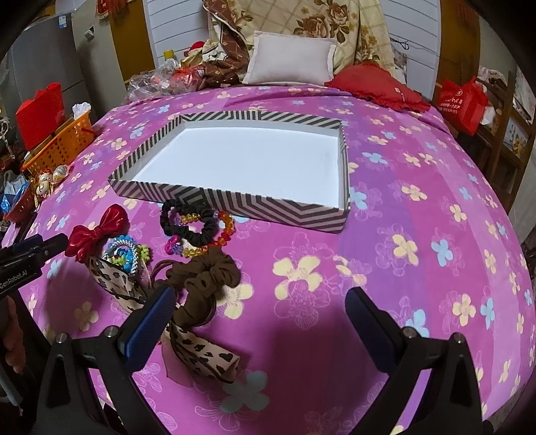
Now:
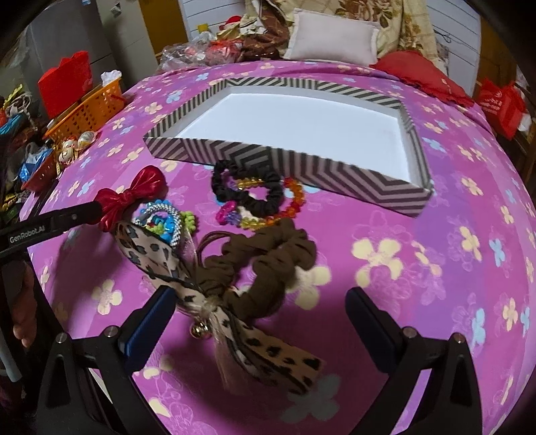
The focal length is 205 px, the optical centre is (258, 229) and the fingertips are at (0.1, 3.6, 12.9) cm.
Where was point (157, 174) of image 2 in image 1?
[120, 212]
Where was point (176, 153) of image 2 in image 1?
[135, 193]
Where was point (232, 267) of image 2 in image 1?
[174, 287]
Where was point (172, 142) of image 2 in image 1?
[130, 184]
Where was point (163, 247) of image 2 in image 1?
[122, 274]
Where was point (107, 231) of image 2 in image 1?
[82, 262]
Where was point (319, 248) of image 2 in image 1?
[243, 269]
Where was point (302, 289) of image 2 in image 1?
[229, 302]
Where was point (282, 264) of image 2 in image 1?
[205, 284]
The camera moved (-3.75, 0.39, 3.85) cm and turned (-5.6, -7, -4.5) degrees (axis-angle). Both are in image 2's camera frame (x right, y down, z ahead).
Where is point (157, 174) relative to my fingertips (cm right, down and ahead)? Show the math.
In image 1: (120, 212)
Lens distortion: too large to triangulate
Estimated depth ≈ 20.7 cm
Right of the camera ≈ -11.5 cm
Down from the camera ≈ -6.2 cm
From the fingertips = (right, down, depth) − fingertips = (-11.5, -6.2, 20.7) − (0.1, 3.6, 12.9) = (-11.6, -9.8, 7.8) cm
Between the fingers? no
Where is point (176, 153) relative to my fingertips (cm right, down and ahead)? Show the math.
In image 1: (135, 193)
Lens distortion: significant, but it mostly cancels in the depth
Without the rotation = (135, 193) rotated by (5.6, 7, 4.5) degrees = (168, 167)
Disparity in y = 167 − 153 = 14 px
Pixels from centre = 167 − 229 = -62 px
Depth = (focal length × move down − pixels from centre × move ahead) ÷ disparity = (205 × 0.39 − (-62) × 3.85) ÷ 14 = (79.95 − (-238.7)) ÷ 14 = 318.65 ÷ 14 = 22.8 cm
Right of the camera ≈ -10.2 cm
Down from the camera ≈ -9.4 cm
From the fingertips = (right, down, depth) − fingertips = (-10.2, -9.4, 22.8) − (0.1, 3.6, 12.9) = (-10.3, -13.0, 9.9) cm
Between the fingers? no
